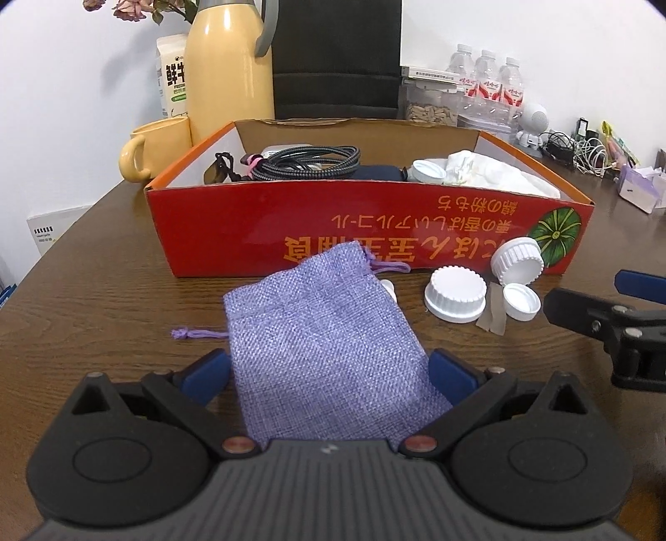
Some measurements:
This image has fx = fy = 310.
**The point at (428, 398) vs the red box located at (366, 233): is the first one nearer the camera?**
Yes

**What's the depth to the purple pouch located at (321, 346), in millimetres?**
About 160 mm

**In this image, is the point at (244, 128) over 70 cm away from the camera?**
No

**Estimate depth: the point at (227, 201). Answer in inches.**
About 6.7 in

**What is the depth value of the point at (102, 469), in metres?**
About 0.040 m

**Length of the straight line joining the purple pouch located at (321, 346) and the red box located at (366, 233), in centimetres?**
About 7.5 cm

